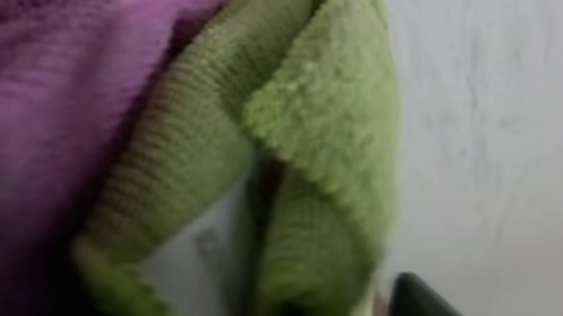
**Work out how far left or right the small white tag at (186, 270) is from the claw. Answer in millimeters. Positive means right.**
-14

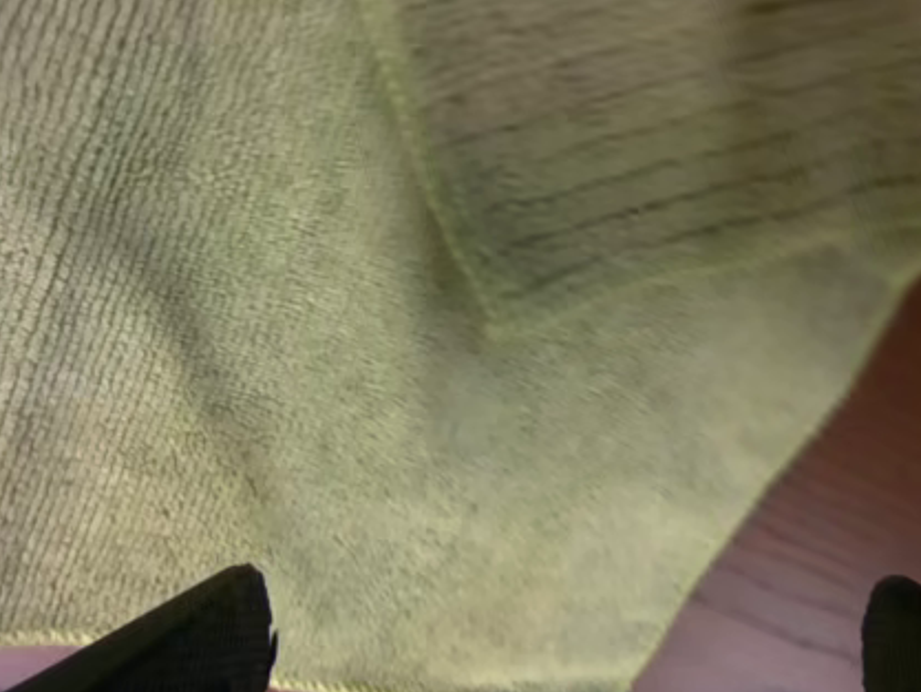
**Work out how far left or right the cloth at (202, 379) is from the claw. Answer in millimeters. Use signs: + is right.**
-69

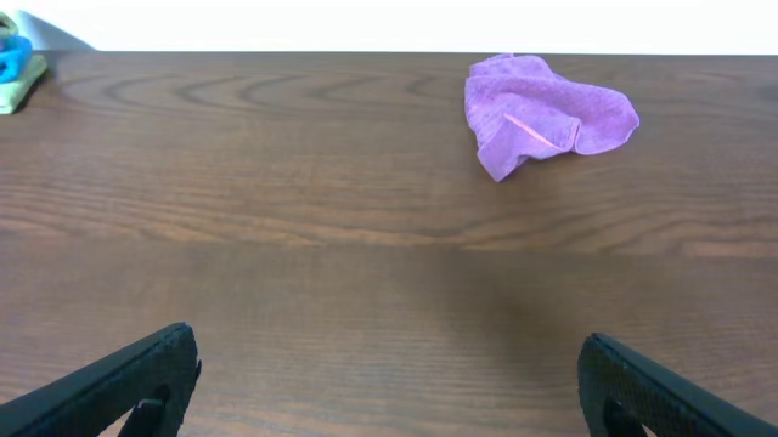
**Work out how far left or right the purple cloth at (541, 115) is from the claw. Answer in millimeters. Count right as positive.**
185

